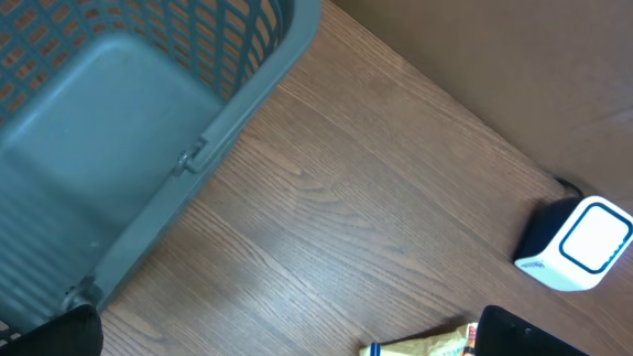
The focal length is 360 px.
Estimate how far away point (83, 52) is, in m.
0.453
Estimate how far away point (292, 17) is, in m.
0.237
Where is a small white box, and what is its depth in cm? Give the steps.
Location: (580, 230)
Edge pixels: (548, 285), (601, 199)
Apparent size = sqrt((601 - 548)^2 + (285 - 199)^2) = 101 px
Physical size ≈ 13.8 cm
Depth = focal length * physical size / apparent size = 360 * 13.8 / 101 = 49.2 cm
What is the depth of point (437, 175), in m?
0.543
